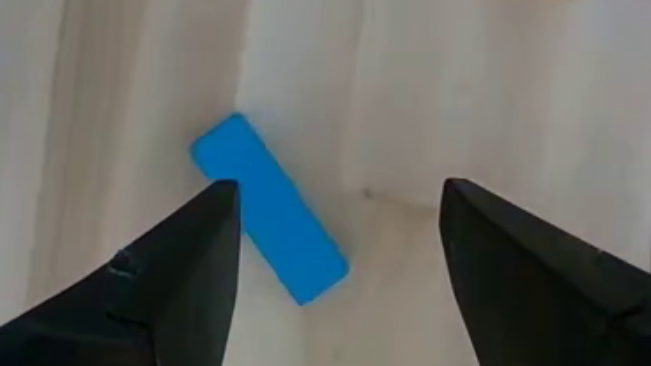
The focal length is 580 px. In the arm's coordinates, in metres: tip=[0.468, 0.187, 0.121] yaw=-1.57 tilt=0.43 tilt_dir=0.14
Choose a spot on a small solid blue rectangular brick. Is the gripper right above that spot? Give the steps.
Small solid blue rectangular brick: pixel (280, 223)
Spot straight below the gripper: (346, 177)
Gap right in the image: about -0.026 m
Gap up in the image: about -0.017 m
Image right, in the arm's axes = (cos(yaw), sin(yaw)) = (cos(-1.57), sin(-1.57)) = (0.001, -1.000)
Image up, in the arm's axes = (-sin(yaw), cos(yaw)) = (1.000, 0.001)
Move = gap right * image right + gap up * image up = -0.026 * (0.001, -1.000) + (-0.017) * (1.000, 0.001) = (-0.017, 0.026) m
Target = tip + move = (0.468, 0.187) + (-0.017, 0.026) = (0.451, 0.213) m
Distance to move = sqrt((-0.017)^2 + 0.026^2) = 0.031 m
Lined up (within 0.02 m)? 0.031 >= 0.02, so no
